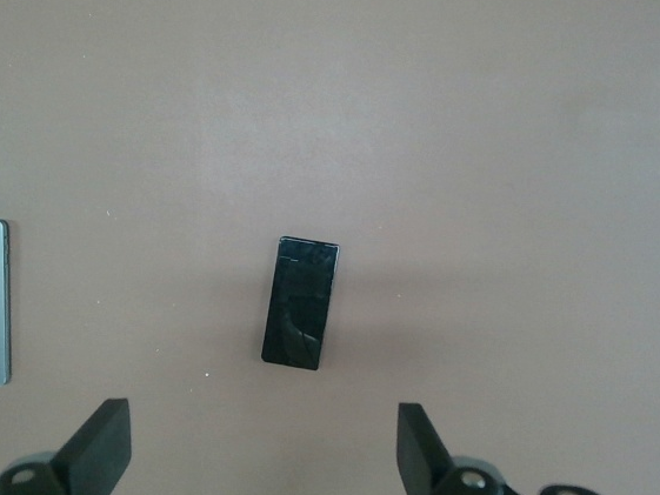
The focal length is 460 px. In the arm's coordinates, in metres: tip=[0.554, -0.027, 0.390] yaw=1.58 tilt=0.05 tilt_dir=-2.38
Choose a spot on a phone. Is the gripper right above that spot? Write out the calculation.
Phone: at (301, 302)
Spot straight below the gripper: (296, 271)
Error right in the image ~ 0.006 m
Error up in the image ~ -0.038 m
Image right, in the arm's axes = (cos(yaw), sin(yaw)) = (cos(1.58), sin(1.58)) = (-0.009, 1.000)
Image up, in the arm's axes = (-sin(yaw), cos(yaw)) = (-1.000, -0.009)
Move = error right * image right + error up * image up = 0.006 * (-0.009, 1.000) + (-0.038) * (-1.000, -0.009) = (0.038, 0.006) m
New position = tip + move = (0.554, -0.027) + (0.038, 0.006) = (0.592, -0.021) m
Distance to move = sqrt(0.038**2 + 0.006**2) = 0.038 m
Lined up (within 0.02 m)? 0.038 >= 0.02, so no
